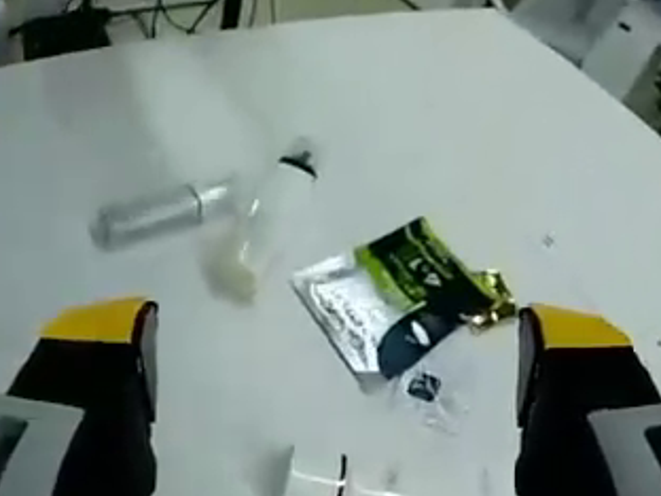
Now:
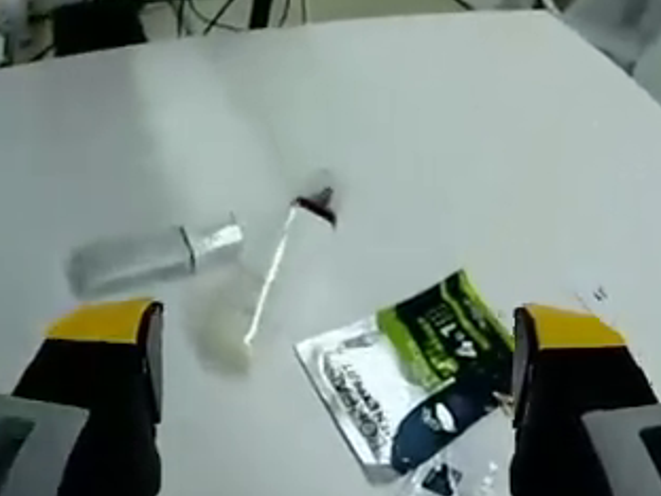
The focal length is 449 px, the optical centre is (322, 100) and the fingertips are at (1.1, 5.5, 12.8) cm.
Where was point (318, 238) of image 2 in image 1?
[302, 189]
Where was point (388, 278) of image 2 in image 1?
[362, 220]
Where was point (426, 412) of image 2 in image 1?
[404, 328]
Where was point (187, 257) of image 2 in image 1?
[195, 207]
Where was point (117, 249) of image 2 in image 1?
[133, 204]
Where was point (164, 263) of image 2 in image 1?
[176, 213]
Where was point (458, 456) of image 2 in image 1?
[435, 366]
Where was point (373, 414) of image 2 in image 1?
[359, 330]
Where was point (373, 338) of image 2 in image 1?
[353, 269]
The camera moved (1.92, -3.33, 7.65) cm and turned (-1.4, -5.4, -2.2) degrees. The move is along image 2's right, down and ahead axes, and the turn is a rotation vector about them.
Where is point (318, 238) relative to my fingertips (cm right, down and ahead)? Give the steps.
In image 1: (302, 189)
Lens distortion: small
Without the rotation = (302, 189) rotated by (1.4, 5.4, 2.2) degrees = (341, 178)
Disparity in y = 178 - 238 = -60 px
Pixels from centre = 178 - 100 = 78 px
Depth = (focal length * move down - pixels from centre * move ahead) / disparity = (449 * (-3.33) - 78 * 7.65) / (-60) = (-1495.17 - 596.7) / (-60) = -2091.87 / (-60) = 34.9 cm
Right of the camera: about -0.3 cm
Down from the camera: about 11.2 cm
From the fingertips = (right, down, depth) - fingertips = (-0.3, 11.2, 34.9) - (1.1, 5.5, 12.8) = (-1.4, 5.7, 22.1) cm
Between the fingers? no
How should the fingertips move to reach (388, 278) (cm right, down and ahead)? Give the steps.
In image 1: (362, 220)
Lens distortion: too large to triangulate
Depth: about 33.6 cm
Right of the camera: about 5.3 cm
Down from the camera: about 14.3 cm
From the fingertips = (right, down, depth) - fingertips = (5.3, 14.3, 33.6) - (1.1, 5.5, 12.8) = (4.2, 8.8, 20.8) cm
Between the fingers? no
